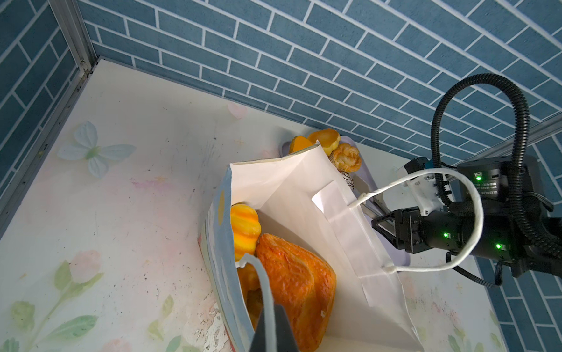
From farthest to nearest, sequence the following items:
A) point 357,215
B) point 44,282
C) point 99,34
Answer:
point 99,34 → point 44,282 → point 357,215

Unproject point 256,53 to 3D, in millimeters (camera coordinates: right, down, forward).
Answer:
(-60, -259, 506)

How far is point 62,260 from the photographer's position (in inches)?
12.01

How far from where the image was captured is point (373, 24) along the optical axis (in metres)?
0.459

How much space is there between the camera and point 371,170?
69.5 cm

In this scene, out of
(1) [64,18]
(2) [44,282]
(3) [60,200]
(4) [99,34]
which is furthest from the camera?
(4) [99,34]

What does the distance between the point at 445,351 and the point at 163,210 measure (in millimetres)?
711

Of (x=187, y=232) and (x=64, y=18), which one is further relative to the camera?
(x=64, y=18)

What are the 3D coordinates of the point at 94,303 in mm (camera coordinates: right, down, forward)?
(-279, 177, 298)

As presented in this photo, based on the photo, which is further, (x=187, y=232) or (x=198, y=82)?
(x=198, y=82)

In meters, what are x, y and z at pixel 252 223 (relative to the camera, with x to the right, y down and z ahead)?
(-0.040, 0.060, 0.285)

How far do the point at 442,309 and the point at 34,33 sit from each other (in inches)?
41.19

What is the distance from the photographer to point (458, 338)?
54.0cm

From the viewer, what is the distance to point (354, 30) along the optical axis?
46.8 centimetres

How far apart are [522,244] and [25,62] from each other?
0.777 metres

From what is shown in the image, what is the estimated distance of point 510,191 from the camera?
247 mm

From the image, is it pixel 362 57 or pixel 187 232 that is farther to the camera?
pixel 362 57

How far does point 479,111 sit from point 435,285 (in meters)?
0.474

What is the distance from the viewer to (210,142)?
1.648ft

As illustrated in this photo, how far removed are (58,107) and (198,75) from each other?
29.0 centimetres

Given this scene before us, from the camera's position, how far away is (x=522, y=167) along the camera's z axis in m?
0.243

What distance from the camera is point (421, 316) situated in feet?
1.718

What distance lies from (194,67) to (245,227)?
43.5 centimetres
